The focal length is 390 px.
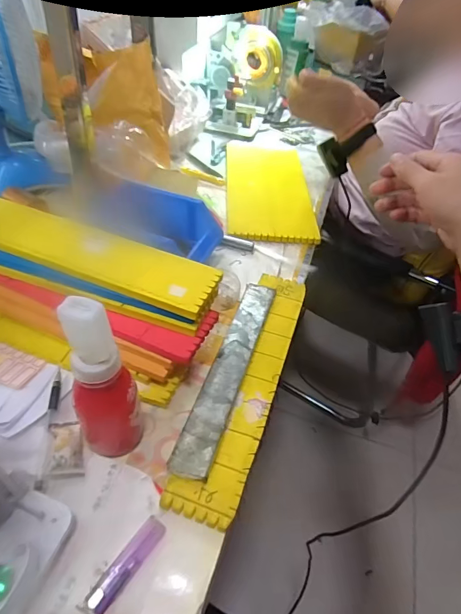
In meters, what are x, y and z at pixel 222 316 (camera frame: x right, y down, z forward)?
(-0.012, 0.013, 0.545)

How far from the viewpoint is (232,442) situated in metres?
0.403

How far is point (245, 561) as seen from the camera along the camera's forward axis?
1.063m

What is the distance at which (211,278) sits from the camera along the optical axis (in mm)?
459

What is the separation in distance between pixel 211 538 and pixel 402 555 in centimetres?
89.0

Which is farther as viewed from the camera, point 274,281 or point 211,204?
point 211,204

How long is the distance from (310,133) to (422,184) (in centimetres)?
70.3

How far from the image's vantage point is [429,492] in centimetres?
103.2

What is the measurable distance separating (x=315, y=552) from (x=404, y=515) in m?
0.258

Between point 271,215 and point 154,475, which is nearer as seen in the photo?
point 154,475

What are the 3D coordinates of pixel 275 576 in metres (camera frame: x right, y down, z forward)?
(0.120, 0.718, 1.035)

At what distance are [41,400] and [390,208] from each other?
1.608 ft

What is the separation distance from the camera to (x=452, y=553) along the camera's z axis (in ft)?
3.151

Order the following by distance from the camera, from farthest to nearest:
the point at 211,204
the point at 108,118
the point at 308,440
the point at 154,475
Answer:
the point at 308,440 → the point at 211,204 → the point at 108,118 → the point at 154,475

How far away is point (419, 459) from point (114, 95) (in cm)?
113.3

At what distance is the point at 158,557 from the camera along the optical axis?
34.1 centimetres

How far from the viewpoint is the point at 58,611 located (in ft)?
1.014

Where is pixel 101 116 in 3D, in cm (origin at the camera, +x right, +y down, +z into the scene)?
(-21.7, -32.3, 65.8)

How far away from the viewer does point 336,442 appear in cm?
121.2

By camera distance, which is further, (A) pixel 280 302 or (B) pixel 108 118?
(B) pixel 108 118

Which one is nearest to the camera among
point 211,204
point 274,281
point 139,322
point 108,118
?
point 139,322

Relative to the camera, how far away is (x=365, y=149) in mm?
677

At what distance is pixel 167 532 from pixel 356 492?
0.920m
